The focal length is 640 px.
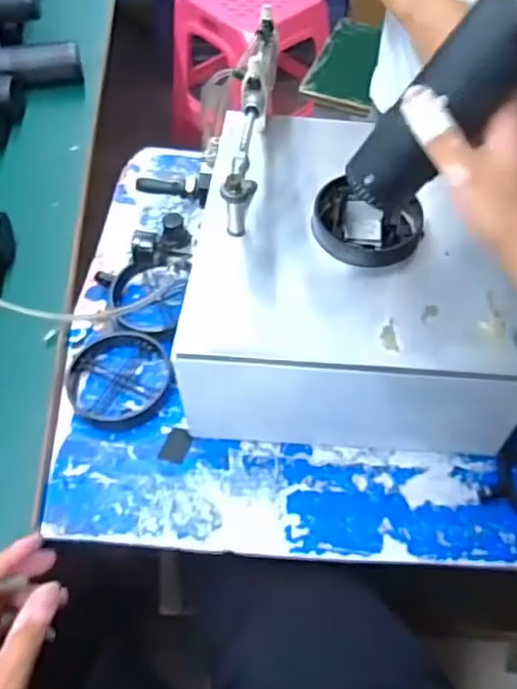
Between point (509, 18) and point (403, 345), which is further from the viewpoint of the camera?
point (403, 345)

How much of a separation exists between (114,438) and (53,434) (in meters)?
0.06

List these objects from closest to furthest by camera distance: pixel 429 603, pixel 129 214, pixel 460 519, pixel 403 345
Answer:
1. pixel 403 345
2. pixel 460 519
3. pixel 129 214
4. pixel 429 603

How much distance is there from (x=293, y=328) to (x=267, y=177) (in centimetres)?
17.3

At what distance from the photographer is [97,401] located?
0.67 metres

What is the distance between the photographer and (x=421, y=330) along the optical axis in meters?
0.52

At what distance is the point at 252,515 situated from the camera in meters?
0.61

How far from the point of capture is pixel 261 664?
0.56m

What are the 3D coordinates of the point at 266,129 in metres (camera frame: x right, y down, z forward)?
(0.009, -0.227, 0.659)

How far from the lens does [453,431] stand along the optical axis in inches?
25.04

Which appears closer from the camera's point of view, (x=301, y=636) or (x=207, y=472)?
(x=301, y=636)

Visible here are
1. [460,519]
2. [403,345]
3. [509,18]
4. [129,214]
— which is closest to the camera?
[509,18]

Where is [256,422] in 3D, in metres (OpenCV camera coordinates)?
(0.000, 0.074, 0.649)

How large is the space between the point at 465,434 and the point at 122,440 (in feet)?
1.09

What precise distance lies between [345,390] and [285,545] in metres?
0.15

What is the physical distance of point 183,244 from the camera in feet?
2.03

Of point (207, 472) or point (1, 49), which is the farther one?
point (1, 49)

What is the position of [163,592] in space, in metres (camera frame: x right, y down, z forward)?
(-0.126, 0.335, 0.954)

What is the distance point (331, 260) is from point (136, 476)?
27.1 cm

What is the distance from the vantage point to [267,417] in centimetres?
64.8

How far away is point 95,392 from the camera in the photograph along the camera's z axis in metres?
0.68

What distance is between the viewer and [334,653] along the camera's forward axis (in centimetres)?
55.5

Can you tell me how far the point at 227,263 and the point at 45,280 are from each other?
26.7cm
